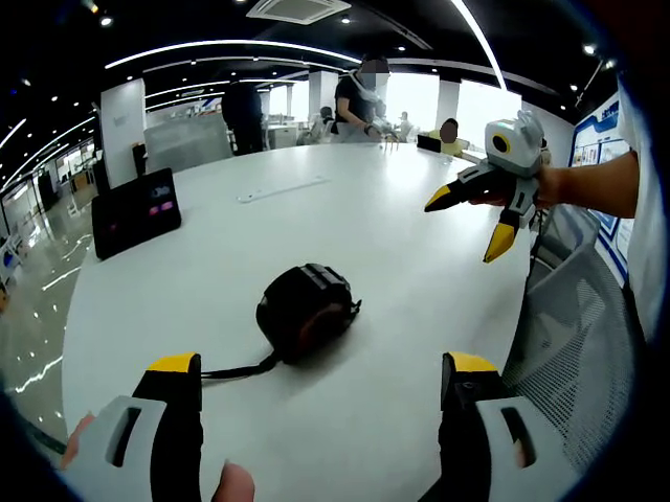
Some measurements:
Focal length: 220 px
**Please determine how far apart the tape measure @ (x=305, y=311) and the surface at (x=272, y=413) are. In centimetres, please.**
10.7

**Which is at less depth: the tape measure @ (x=305, y=311) or the surface at (x=321, y=78)?**
tape measure @ (x=305, y=311)

**How far is the surface at (x=343, y=396) located from the surface at (x=422, y=358) in centimetres?**
9.5

**How far back from the lens is the surface at (x=272, y=413) in centimetres?**
15.7

**How far from the camera would you say the surface at (x=431, y=423) is in centimetres?**
14.7

